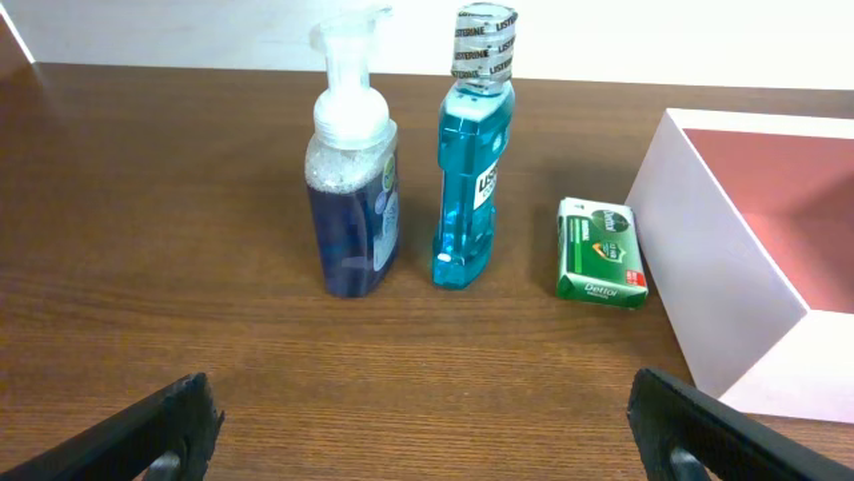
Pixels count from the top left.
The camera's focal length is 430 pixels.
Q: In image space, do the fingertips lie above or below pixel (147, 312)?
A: below
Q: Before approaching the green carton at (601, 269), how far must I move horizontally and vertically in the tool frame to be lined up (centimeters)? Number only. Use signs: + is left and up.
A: -11.6, -7.2
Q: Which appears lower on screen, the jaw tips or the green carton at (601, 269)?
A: the jaw tips
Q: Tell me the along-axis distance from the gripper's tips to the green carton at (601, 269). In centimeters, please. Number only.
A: 18.2
